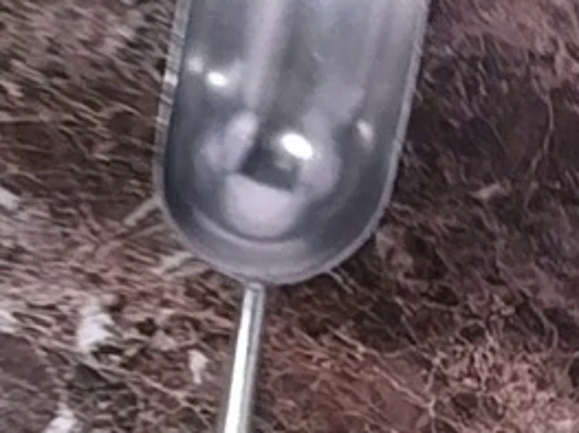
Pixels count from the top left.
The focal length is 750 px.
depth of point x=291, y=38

It's 6.7in away.

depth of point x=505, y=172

It's 9.1in away.

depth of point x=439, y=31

It's 9.2in away.

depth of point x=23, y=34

It's 8.2in away.

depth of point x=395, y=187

It's 8.8in away.

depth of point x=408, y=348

It's 8.6in away.

